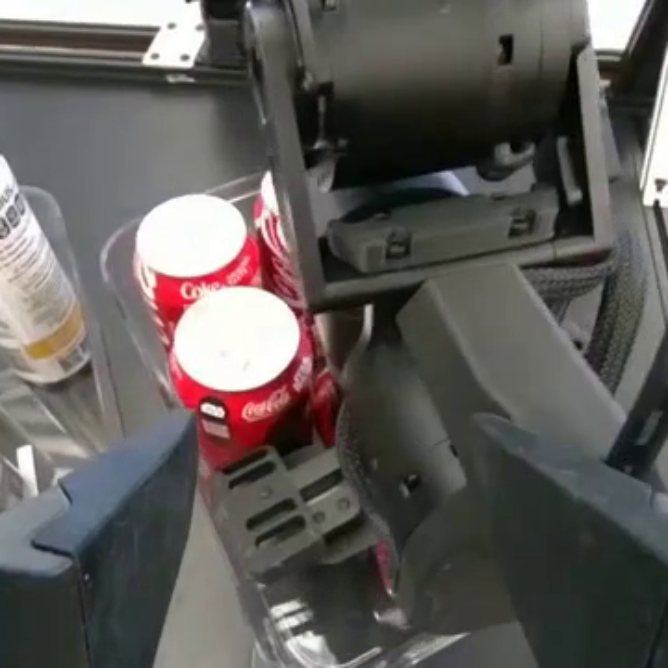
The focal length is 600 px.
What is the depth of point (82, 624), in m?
0.061
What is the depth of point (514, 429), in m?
0.098
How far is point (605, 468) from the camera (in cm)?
8.1
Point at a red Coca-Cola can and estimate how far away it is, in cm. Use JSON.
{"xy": [195, 244], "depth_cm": 34.3}
